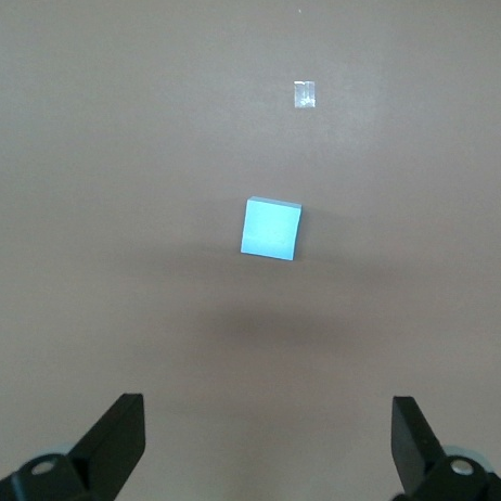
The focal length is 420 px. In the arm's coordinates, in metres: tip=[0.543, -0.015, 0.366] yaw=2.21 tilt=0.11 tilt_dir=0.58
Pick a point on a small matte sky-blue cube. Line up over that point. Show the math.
Small matte sky-blue cube: pixel (269, 232)
Going straight down, the gripper lands at: (288, 244)
Offset right in the image ≈ -0.021 m
Offset up in the image ≈ 0.015 m
Image right, in the arm's axes = (cos(yaw), sin(yaw)) = (cos(2.21), sin(2.21)) = (-0.597, 0.803)
Image up, in the arm's axes = (-sin(yaw), cos(yaw)) = (-0.803, -0.597)
Move = offset right × image right + offset up × image up = -0.021 × (-0.597, 0.803) + 0.015 × (-0.803, -0.597) = (0.000, -0.026) m
Goal = tip + move = (0.543, -0.015) + (0.000, -0.026) = (0.543, -0.041) m
Distance to move = √(0.000² + (-0.026)²) = 0.026 m
Already lined up (within 0.02 m)? 0.026 ≥ 0.02, so no
